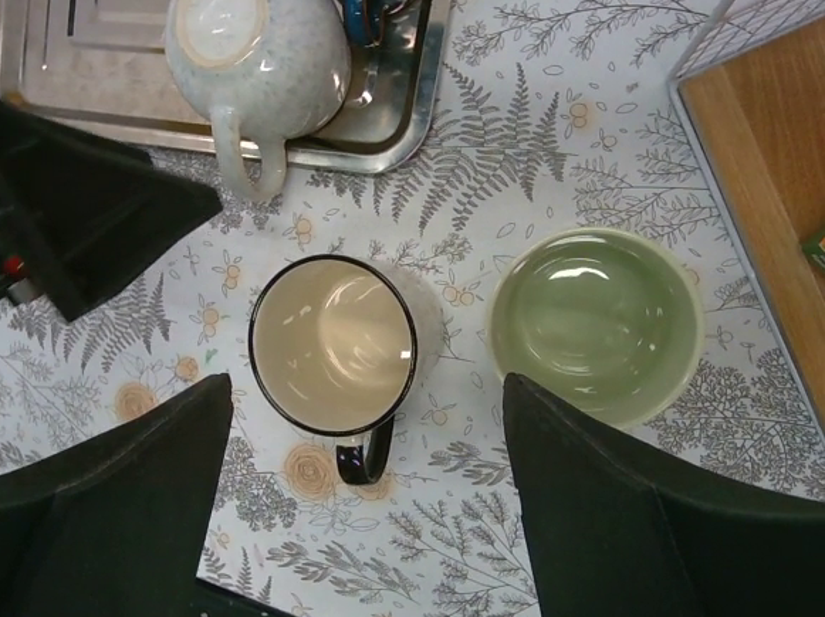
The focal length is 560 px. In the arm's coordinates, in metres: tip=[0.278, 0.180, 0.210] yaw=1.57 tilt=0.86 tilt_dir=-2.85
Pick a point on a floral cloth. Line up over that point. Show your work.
Floral cloth: at (558, 135)
Going straight down, the gripper lands at: (474, 324)
Error right in the picture ≈ 0.046 m
Error up in the picture ≈ 0.108 m
Picture right, in the arm's axes = (cos(yaw), sin(yaw)) = (cos(1.57), sin(1.57)) = (0.001, 1.000)
Picture up, in the arm's axes = (-sin(yaw), cos(yaw)) = (-1.000, 0.001)
Move = error right × picture right + error up × picture up = 0.046 × (0.001, 1.000) + 0.108 × (-1.000, 0.001) = (-0.108, 0.046) m
New position = tip + move = (0.278, 0.180) + (-0.108, 0.046) = (0.170, 0.226) m
Distance to move = √((-0.108)² + 0.046²) = 0.117 m
Lined up before moving (within 0.02 m)? 0.117 ≥ 0.02, so no
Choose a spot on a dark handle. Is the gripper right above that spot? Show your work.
Dark handle: at (362, 465)
Going straight down, the gripper lands at: (474, 324)
Error right in the picture ≈ -0.046 m
Error up in the picture ≈ -0.068 m
Picture right, in the arm's axes = (cos(yaw), sin(yaw)) = (cos(1.57), sin(1.57)) = (0.001, 1.000)
Picture up, in the arm's axes = (-sin(yaw), cos(yaw)) = (-1.000, 0.001)
Move = error right × picture right + error up × picture up = -0.046 × (0.001, 1.000) + (-0.068) × (-1.000, 0.001) = (0.068, -0.046) m
New position = tip + move = (0.278, 0.180) + (0.068, -0.046) = (0.346, 0.134) m
Distance to move = √(0.068² + (-0.046)²) = 0.082 m
Lined up (within 0.02 m)? 0.082 ≥ 0.02, so no
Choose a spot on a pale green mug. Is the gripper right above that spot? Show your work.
Pale green mug: at (595, 317)
Going straight down, the gripper lands at: (474, 324)
Error right in the picture ≈ 0.068 m
Error up in the picture ≈ 0.006 m
Picture right, in the arm's axes = (cos(yaw), sin(yaw)) = (cos(1.57), sin(1.57)) = (0.001, 1.000)
Picture up, in the arm's axes = (-sin(yaw), cos(yaw)) = (-1.000, 0.001)
Move = error right × picture right + error up × picture up = 0.068 × (0.001, 1.000) + 0.006 × (-1.000, 0.001) = (-0.006, 0.068) m
New position = tip + move = (0.278, 0.180) + (-0.006, 0.068) = (0.272, 0.248) m
Distance to move = √((-0.006)² + 0.068²) = 0.068 m
Lined up (within 0.02 m)? 0.068 ≥ 0.02, so no
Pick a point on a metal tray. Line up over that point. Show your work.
Metal tray: at (75, 57)
Going straight down, the gripper lands at: (474, 324)
Error right in the picture ≈ -0.293 m
Error up in the picture ≈ 0.191 m
Picture right, in the arm's axes = (cos(yaw), sin(yaw)) = (cos(1.57), sin(1.57)) = (0.001, 1.000)
Picture up, in the arm's axes = (-sin(yaw), cos(yaw)) = (-1.000, 0.001)
Move = error right × picture right + error up × picture up = -0.293 × (0.001, 1.000) + 0.191 × (-1.000, 0.001) = (-0.191, -0.293) m
New position = tip + move = (0.278, 0.180) + (-0.191, -0.293) = (0.087, -0.113) m
Distance to move = √((-0.191)² + (-0.293)²) = 0.350 m
Lined up before moving (within 0.02 m)? 0.350 ≥ 0.02, so no
